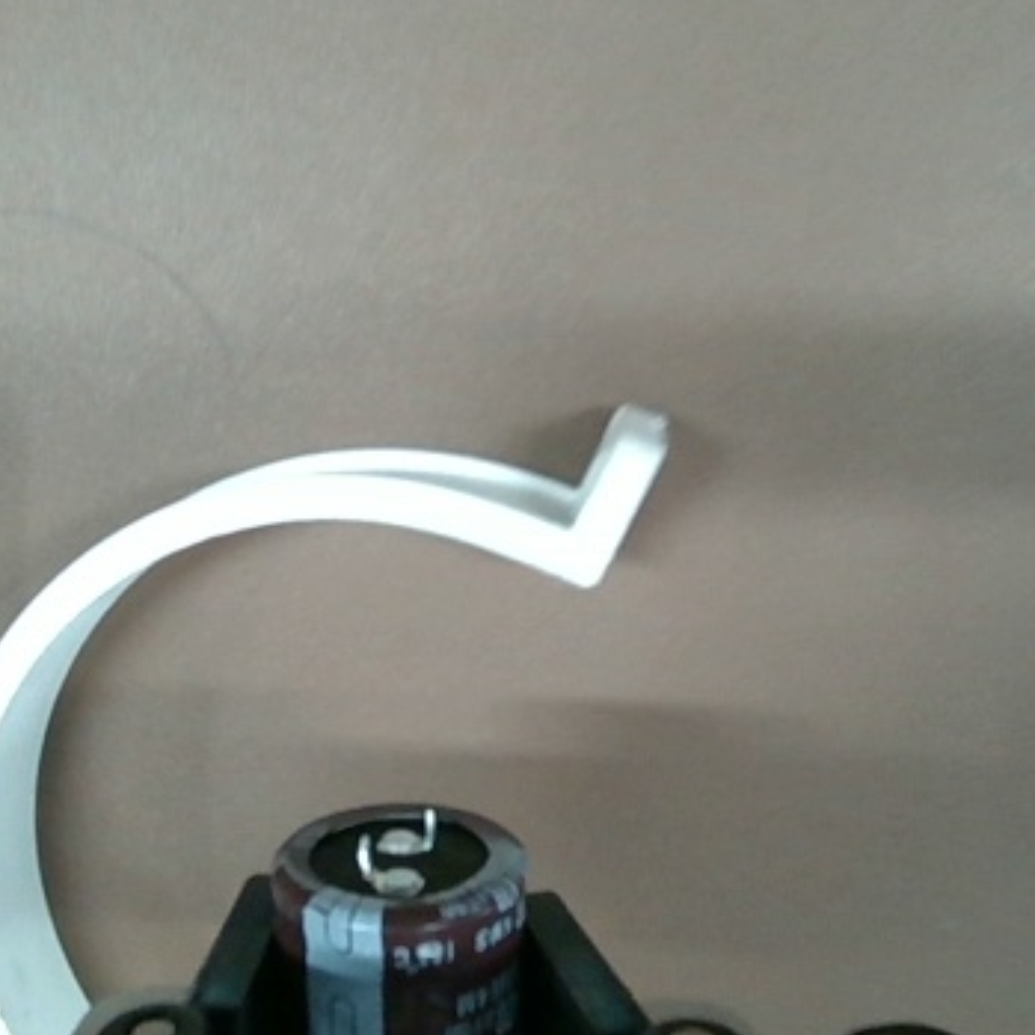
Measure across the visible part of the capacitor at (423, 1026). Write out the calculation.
Real size ≈ 2.4 cm
Opposite edges: (306, 1026), (517, 1026)
Apparent size = 517 - 306 = 211 px
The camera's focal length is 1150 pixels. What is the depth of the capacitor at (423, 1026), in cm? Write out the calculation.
Depth = focal length × real size / apparent size = 1150 × 2.4 / 211 = 13.1 cm
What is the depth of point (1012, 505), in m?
0.199
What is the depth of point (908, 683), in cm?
20.8
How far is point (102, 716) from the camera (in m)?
0.225
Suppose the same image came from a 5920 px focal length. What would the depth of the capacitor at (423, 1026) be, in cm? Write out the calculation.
Depth = focal length × real size / apparent size = 5920 × 2.4 / 211 = 67.3 cm
